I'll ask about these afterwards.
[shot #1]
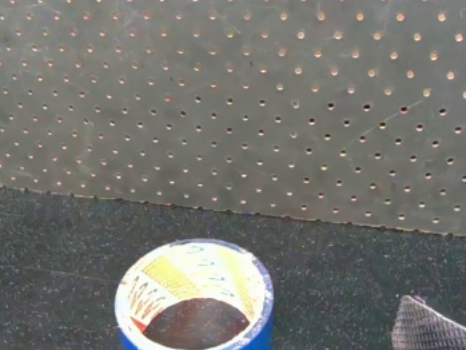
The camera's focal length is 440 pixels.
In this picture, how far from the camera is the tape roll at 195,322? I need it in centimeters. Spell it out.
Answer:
twenty-nine centimetres
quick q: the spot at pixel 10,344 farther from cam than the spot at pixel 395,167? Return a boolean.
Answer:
false
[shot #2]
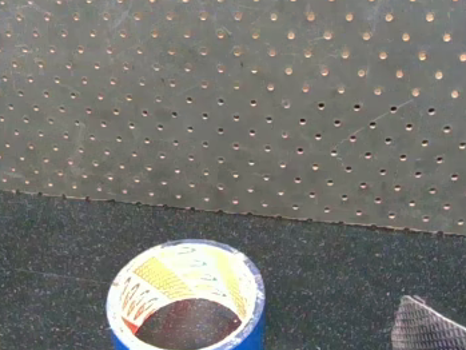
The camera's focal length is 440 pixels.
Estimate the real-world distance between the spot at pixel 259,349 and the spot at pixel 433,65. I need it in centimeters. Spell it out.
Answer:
twenty-two centimetres
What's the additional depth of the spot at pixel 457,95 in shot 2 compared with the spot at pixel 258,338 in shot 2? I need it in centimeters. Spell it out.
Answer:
eight centimetres
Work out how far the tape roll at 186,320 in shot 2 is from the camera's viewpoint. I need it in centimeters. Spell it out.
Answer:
twenty-nine centimetres
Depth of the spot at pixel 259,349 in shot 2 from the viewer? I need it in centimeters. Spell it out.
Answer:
twenty-five centimetres
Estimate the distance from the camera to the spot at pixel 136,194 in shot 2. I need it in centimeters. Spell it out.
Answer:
forty centimetres
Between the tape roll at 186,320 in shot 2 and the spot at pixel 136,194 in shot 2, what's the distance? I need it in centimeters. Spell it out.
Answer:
fifteen centimetres
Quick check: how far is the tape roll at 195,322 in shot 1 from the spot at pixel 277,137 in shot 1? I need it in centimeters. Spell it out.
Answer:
sixteen centimetres
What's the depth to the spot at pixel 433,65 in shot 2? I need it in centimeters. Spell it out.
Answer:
thirty-one centimetres
